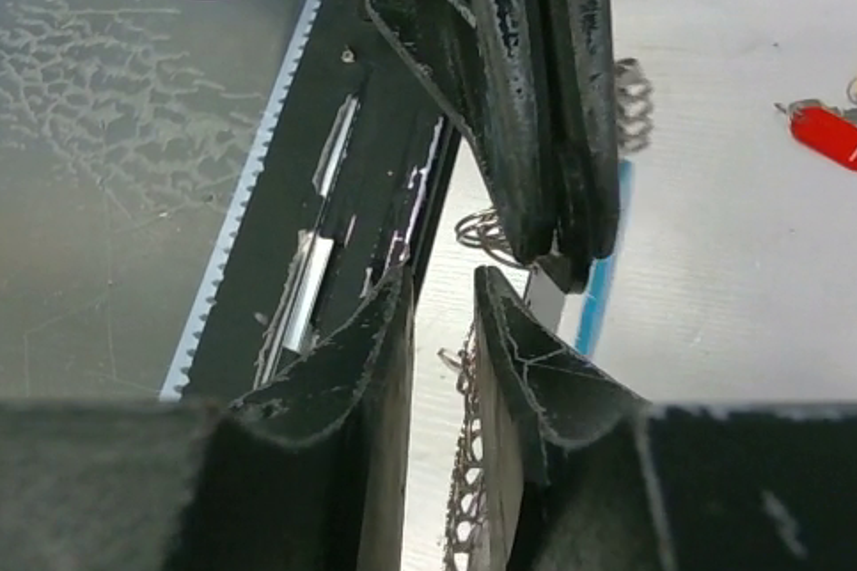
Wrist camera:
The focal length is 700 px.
In this image, the red-tagged key @ (818,128) sits on the gripper's right.
Along the tool axis, the red-tagged key @ (818,128) sits beyond the tool tip by 18cm.
